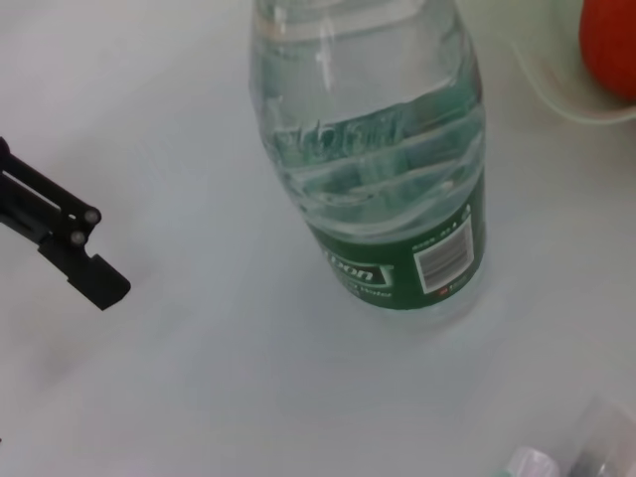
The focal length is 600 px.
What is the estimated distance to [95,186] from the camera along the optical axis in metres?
0.317

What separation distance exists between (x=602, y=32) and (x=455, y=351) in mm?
136

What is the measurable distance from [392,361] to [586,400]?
70 millimetres

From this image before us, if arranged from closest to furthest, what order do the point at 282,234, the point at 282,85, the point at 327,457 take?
the point at 282,85
the point at 327,457
the point at 282,234

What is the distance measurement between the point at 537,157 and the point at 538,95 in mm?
33

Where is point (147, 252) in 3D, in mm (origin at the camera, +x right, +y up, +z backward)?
(-85, -6, -289)

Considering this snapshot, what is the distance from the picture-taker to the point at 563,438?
0.684 feet

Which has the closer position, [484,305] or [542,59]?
[484,305]

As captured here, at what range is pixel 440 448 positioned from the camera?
21.7 centimetres

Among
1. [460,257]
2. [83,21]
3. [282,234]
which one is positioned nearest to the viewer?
[460,257]

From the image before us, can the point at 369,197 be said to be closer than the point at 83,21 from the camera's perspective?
Yes

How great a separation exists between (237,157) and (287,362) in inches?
4.37

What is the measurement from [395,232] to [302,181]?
0.097 ft

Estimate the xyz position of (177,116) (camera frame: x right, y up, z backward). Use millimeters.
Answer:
(-79, 66, -325)

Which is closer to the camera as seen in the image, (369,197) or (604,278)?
(369,197)

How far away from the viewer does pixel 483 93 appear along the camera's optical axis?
282 mm

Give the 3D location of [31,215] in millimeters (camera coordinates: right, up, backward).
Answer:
(-99, 8, -205)

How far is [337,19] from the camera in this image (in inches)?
4.73

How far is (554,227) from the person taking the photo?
24.4 centimetres

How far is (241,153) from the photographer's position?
30.3 cm

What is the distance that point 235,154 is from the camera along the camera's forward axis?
30.4 cm

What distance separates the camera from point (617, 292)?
0.226 meters

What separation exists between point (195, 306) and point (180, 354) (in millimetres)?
22
